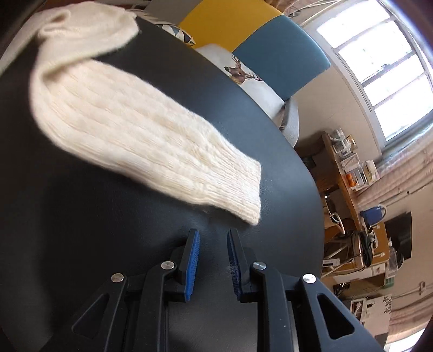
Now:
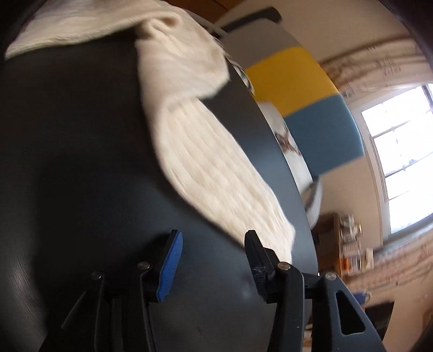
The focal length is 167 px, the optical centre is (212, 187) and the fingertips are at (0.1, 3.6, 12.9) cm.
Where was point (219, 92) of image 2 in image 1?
[125, 46]
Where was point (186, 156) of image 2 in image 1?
[67, 110]
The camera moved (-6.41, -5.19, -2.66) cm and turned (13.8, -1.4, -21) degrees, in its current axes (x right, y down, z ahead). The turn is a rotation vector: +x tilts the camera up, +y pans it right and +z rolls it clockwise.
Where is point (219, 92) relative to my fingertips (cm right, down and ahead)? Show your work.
Same point in image 1: (125, 46)
Lens distortion: too large to triangulate
Depth ≈ 25.4 cm
Right of the camera ≈ 1.2 cm
Down from the camera ≈ -16.5 cm
From the fingertips = (right, down, depth) - fingertips = (1.2, -16.5, 25.4) - (0.1, 3.6, 12.9) = (1.1, -20.1, 12.5) cm
Between the fingers? no
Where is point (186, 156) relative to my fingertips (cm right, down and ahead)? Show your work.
Same point in image 1: (67, 110)
Lens distortion: too large to triangulate
Depth ≈ 14.3 cm
Right of the camera = (x - centre x) * depth / focal length = (186 - 212) * 14.3 / 167 = -2.2 cm
Down from the camera = (y - centre y) * depth / focal length = (156 - 187) * 14.3 / 167 = -2.7 cm
From the fingertips = (right, down, depth) - fingertips = (-2.2, -2.7, 14.3) - (0.1, 3.6, 12.9) = (-2.3, -6.3, 1.4) cm
Between the fingers? no
